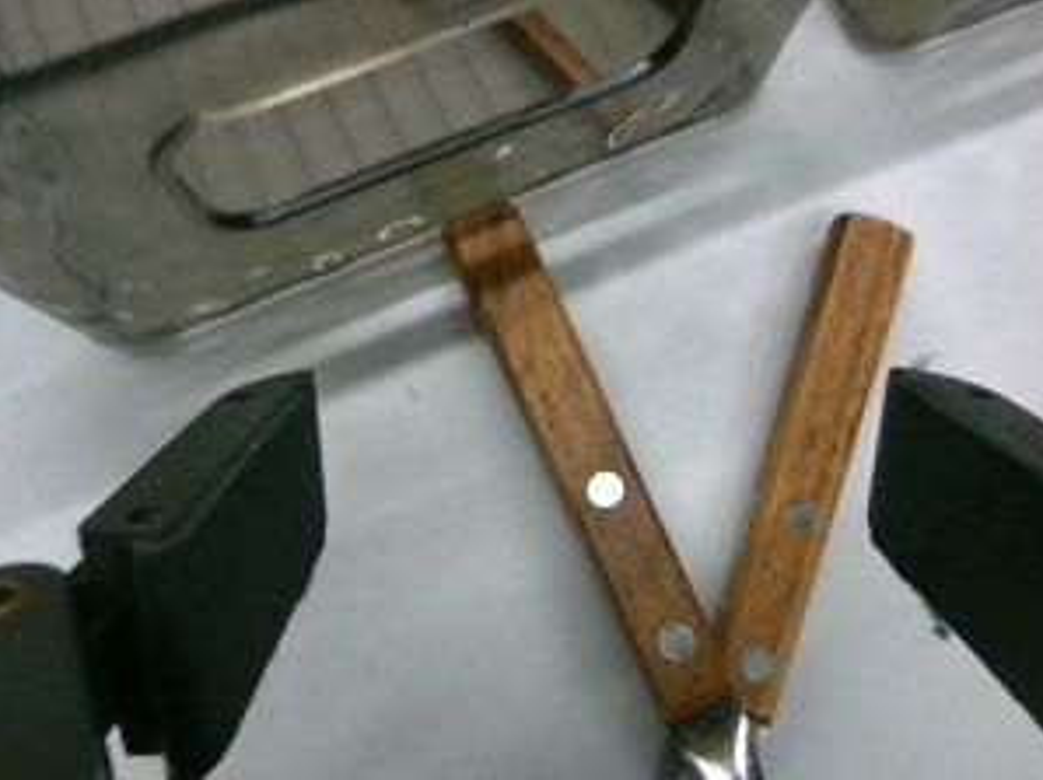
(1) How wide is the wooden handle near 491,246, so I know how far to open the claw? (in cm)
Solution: 1.4 centimeters
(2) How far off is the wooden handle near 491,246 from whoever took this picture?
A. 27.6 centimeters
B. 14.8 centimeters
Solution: B
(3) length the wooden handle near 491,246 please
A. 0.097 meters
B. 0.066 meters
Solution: A
